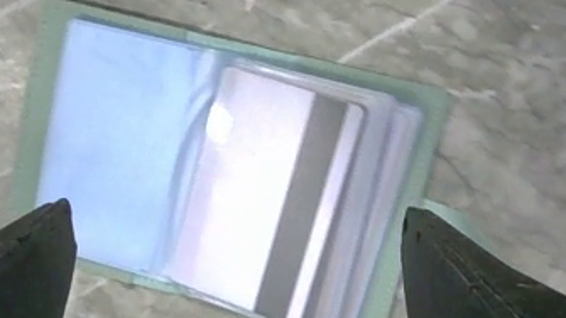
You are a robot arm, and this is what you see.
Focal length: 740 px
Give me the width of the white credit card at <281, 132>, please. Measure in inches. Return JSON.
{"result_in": 2.2}
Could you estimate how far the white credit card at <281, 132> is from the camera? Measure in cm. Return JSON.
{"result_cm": 26.6}
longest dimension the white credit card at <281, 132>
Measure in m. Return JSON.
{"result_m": 0.085}
